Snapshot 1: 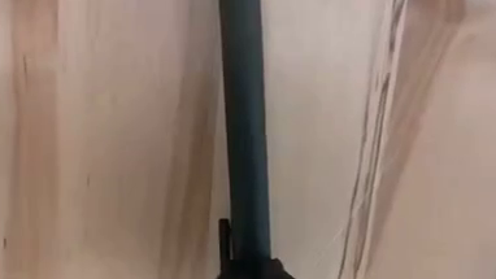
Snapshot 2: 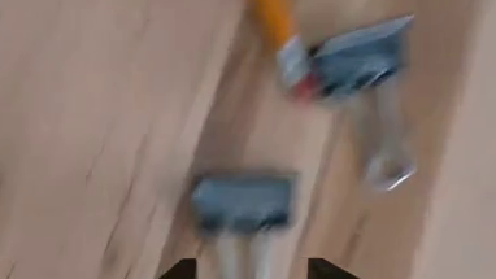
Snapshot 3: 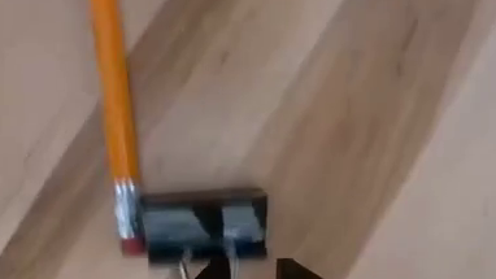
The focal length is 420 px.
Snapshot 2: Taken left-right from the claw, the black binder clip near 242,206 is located 0.3cm to the left.
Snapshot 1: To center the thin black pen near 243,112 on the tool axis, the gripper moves 0.5cm to the left and 4.1cm up.
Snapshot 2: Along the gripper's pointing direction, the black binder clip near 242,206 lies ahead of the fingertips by 3.5cm.
